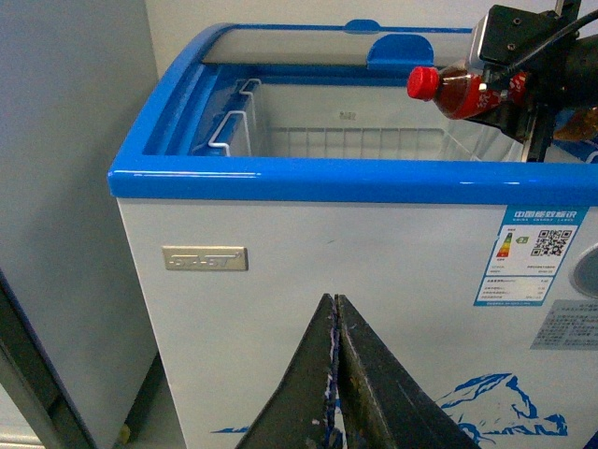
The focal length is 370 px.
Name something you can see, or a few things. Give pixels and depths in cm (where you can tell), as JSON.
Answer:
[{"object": "grey panel", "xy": [65, 187]}, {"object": "drink", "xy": [458, 91], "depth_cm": 30.5}]

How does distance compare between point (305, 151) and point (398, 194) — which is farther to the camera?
point (305, 151)

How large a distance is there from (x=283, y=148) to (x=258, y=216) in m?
0.49

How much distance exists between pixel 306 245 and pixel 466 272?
0.438 feet

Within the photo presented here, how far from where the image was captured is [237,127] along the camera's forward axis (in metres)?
0.47

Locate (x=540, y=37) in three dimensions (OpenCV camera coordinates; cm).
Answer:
(17.9, -14.2, 27.3)

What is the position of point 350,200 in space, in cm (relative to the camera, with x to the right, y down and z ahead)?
(3.7, -2.1, 26.9)

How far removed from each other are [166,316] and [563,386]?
399mm

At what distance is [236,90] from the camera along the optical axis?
54.5 cm

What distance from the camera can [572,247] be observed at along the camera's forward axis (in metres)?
0.29

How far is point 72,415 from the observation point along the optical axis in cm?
54.8

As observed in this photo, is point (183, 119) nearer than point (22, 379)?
Yes

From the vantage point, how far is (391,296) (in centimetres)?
31.7

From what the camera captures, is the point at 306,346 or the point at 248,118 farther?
the point at 248,118

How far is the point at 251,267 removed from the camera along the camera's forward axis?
0.30 metres

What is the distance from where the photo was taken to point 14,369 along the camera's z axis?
45.0cm

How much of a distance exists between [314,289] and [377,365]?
24.5cm

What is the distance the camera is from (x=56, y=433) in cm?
52.1
